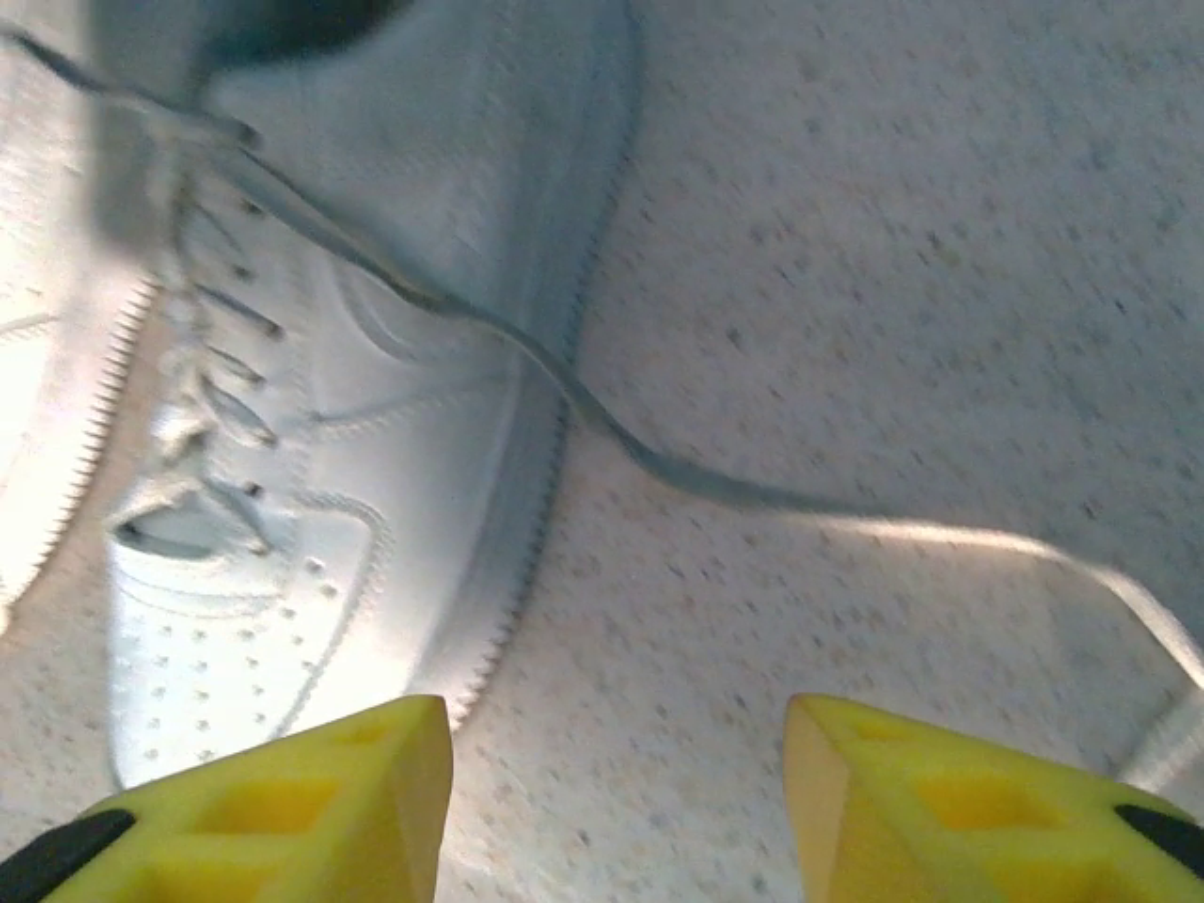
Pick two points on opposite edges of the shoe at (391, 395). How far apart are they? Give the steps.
Actual size: about 10.2 cm
Opposite edges: (166, 362), (564, 421)
Size in pixels = sqrt((564 - 166)^2 + (421 - 362)^2) = 402 px
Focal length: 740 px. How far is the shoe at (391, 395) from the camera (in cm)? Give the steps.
Depth = focal length * actual size / size in pixels = 740 * 10.2 / 402 = 18.8 cm
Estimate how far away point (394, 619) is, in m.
0.18
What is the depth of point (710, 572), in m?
0.20
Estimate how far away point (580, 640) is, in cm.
20.9
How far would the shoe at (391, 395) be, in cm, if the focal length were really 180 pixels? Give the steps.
Depth = focal length * actual size / size in pixels = 180 * 10.2 / 402 = 4.6 cm
